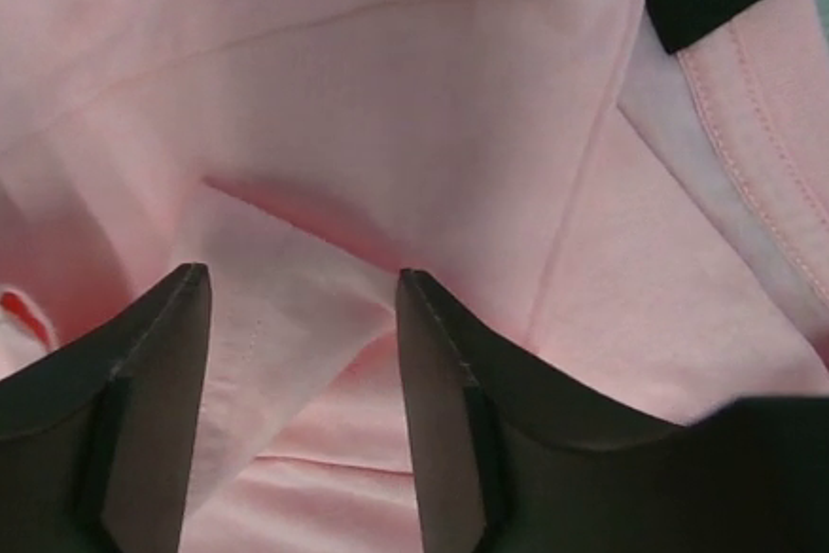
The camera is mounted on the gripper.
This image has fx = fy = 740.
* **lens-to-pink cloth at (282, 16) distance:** 14.8cm
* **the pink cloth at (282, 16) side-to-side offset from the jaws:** left by 0.3cm
